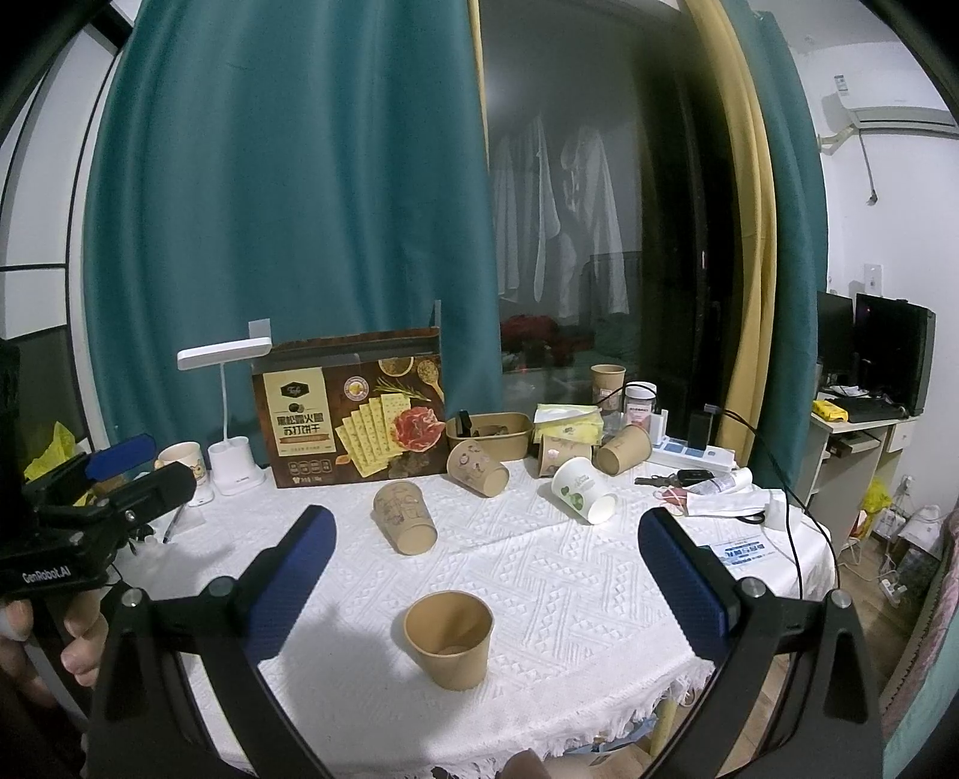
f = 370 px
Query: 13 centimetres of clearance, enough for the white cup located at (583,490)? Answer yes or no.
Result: yes
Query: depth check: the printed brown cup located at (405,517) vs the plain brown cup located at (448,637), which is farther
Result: printed brown cup
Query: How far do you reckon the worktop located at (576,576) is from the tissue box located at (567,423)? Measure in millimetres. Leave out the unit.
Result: 306
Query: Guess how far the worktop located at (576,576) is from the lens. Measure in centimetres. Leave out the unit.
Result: 38.9
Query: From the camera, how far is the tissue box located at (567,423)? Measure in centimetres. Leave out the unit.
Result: 64.3
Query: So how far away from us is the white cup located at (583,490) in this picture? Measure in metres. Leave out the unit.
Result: 0.478
